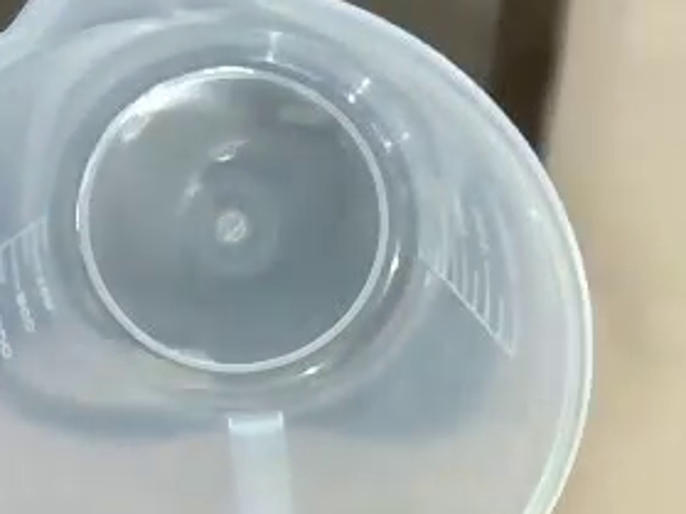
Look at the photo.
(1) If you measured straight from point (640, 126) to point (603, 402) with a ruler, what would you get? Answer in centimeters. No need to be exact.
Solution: Approximately 11 cm.
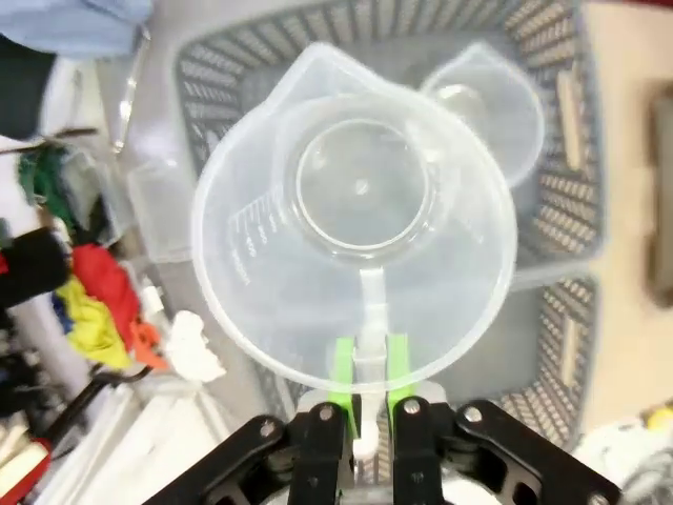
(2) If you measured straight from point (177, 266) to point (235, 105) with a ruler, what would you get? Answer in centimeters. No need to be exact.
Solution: Approximately 120 cm.
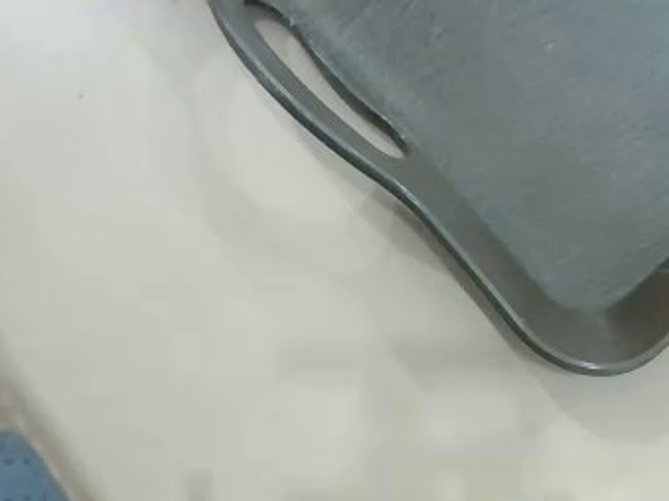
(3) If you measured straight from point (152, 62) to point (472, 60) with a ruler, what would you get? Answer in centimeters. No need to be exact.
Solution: Approximately 13 cm.
